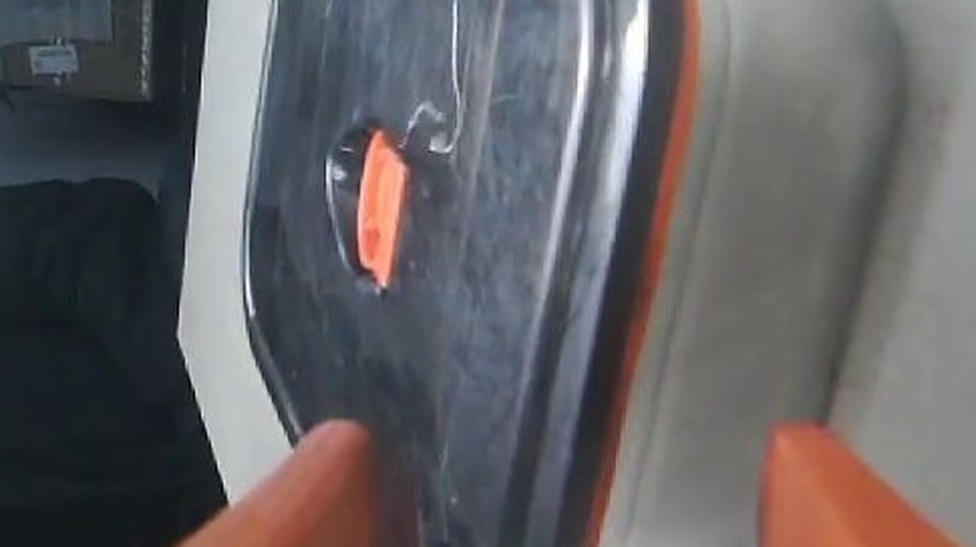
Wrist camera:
Prompt: in the cam frame, jaws up or down toward the lid near column 469, row 97
Response: Up.

Prompt: Is the lid near column 469, row 97 on the left or right of the gripper as seen in the photo?
Response: Left.

Prompt: Is the gripper going to be short of the lid near column 469, row 97 even after moving 2.5 centimetres in the direction it points?
Response: Yep.

